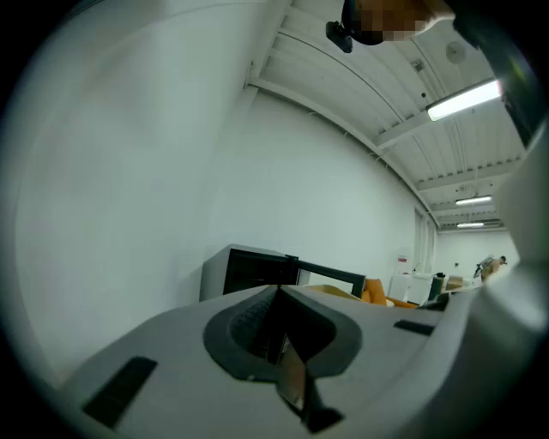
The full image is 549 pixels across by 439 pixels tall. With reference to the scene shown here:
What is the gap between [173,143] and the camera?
449mm

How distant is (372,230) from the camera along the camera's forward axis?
1.563 m

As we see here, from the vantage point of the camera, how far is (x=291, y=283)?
2.209ft

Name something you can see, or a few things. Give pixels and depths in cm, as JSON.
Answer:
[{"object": "fridge", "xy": [253, 269], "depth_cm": 74.0}]

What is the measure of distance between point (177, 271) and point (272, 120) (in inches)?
63.37

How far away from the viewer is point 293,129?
126.1cm

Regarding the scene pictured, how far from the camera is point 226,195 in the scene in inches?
38.43

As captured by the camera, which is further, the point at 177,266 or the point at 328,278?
the point at 177,266

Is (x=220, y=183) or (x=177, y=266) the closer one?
(x=177, y=266)

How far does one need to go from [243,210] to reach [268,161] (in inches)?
20.04

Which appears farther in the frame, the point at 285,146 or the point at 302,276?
the point at 285,146

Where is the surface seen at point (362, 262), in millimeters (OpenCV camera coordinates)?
(1124, 571, 1450)

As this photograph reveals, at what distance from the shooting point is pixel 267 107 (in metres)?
1.179

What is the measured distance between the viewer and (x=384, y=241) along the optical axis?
166.7cm

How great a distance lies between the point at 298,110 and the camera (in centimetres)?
131.8

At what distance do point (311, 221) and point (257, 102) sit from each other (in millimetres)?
1436

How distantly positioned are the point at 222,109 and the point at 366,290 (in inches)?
97.13

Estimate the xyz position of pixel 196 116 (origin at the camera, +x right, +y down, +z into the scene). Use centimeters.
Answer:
(-44.1, -57.7, 54.5)
